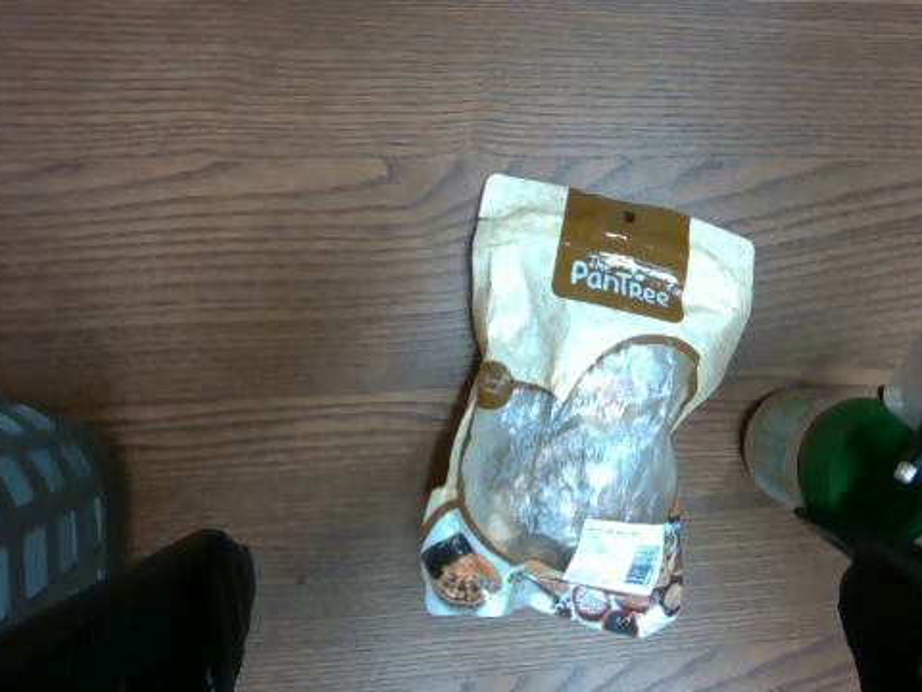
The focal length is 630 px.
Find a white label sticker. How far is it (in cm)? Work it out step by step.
Pixel: (619, 556)
Endpoints: (610, 588), (619, 524)
Apparent size = sqrt((619 - 610)^2 + (588 - 524)^2) = 65 px
Actual size: about 3.4 cm
Depth = focal length * actual size / apparent size = 630 * 3.4 / 65 = 33.0 cm
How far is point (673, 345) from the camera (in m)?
0.315
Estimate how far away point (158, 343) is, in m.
0.312
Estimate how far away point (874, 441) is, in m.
0.271
